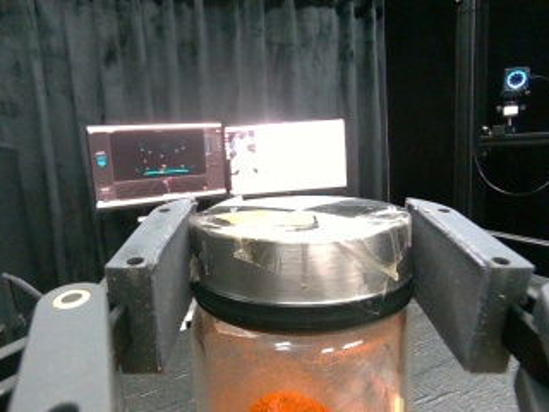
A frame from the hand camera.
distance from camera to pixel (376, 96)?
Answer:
around 245.7 centimeters
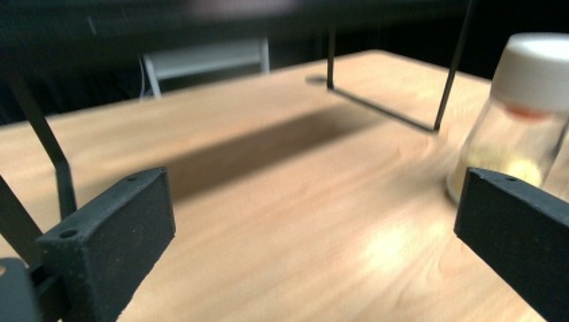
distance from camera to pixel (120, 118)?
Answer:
around 30.6 centimeters
